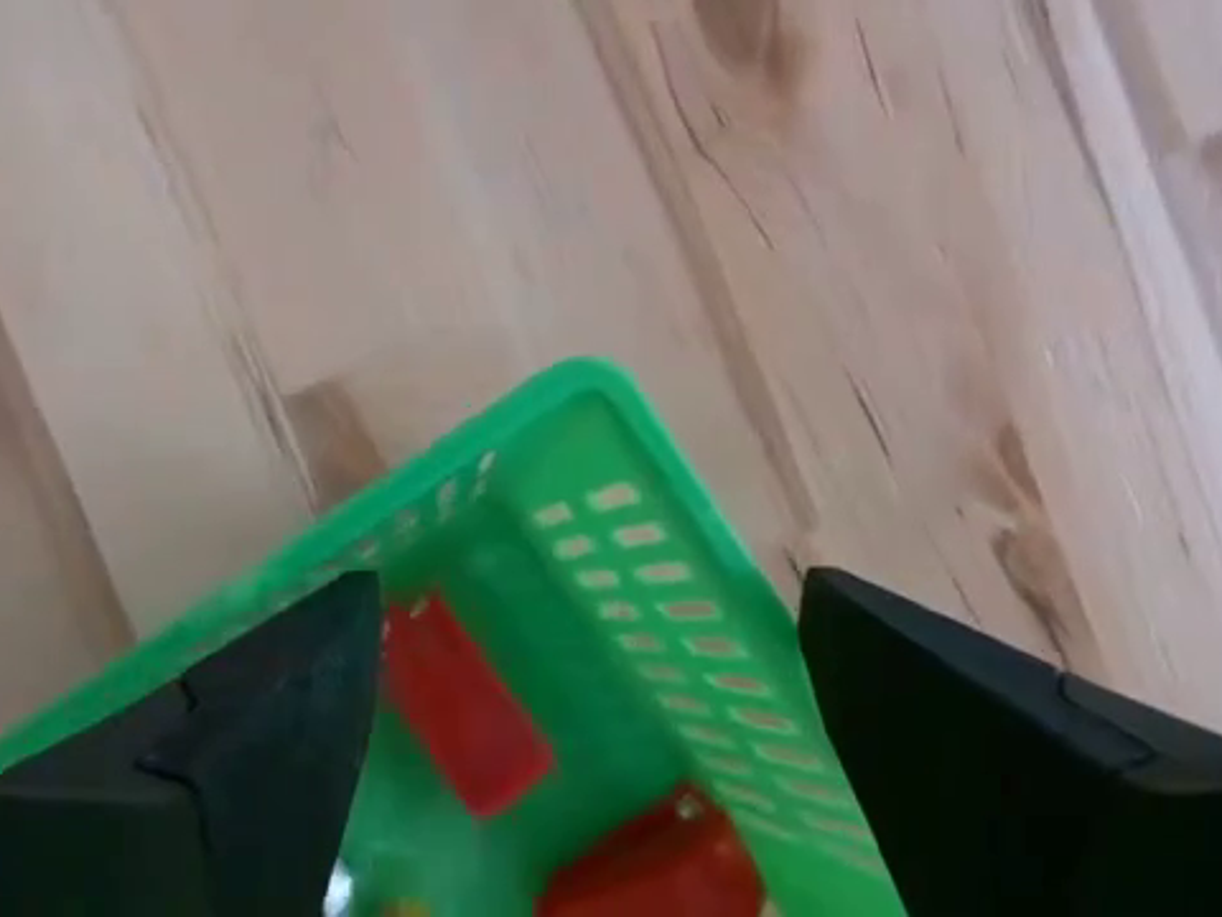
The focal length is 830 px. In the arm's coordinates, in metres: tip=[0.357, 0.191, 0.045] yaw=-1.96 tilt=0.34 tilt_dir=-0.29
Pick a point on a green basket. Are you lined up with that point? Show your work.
Green basket: at (548, 518)
Going straight down, the gripper lands at: (599, 561)
Offset right in the image ≈ -0.008 m
Offset up in the image ≈ 0.007 m
Image right, in the arm's axes = (cos(yaw), sin(yaw)) = (cos(-1.96), sin(-1.96)) = (-0.379, -0.925)
Image up, in the arm's axes = (-sin(yaw), cos(yaw)) = (0.925, -0.379)
Move = offset right × image right + offset up × image up = -0.008 × (-0.379, -0.925) + 0.007 × (0.925, -0.379) = (0.010, 0.005) m
New position = tip + move = (0.357, 0.191) + (0.010, 0.005) = (0.367, 0.196) m
Length of the move = √(0.010² + 0.005²) = 0.011 m
Lined up (within 0.02 m)? 0.011 < 0.02, so yes
